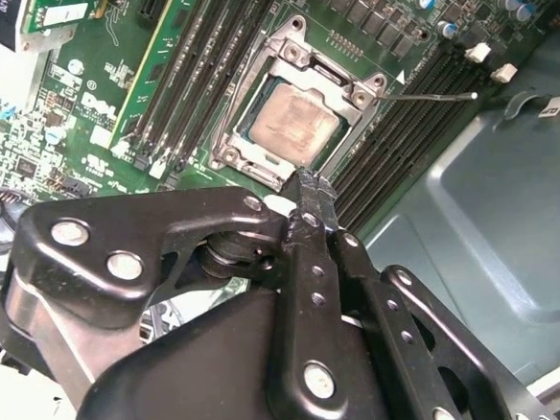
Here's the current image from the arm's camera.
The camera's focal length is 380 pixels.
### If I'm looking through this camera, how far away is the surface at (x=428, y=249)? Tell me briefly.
Roughly 21.6 cm from the viewpoint.

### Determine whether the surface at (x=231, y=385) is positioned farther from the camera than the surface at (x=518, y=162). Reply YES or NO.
NO.

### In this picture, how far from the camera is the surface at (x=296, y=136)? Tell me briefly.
About 22.6 cm.

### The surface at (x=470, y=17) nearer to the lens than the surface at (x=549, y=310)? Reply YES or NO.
NO.

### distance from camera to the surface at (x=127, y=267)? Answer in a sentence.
It's roughly 6.9 cm from the lens.

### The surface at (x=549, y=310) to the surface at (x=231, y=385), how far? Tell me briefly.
approx 13.9 cm

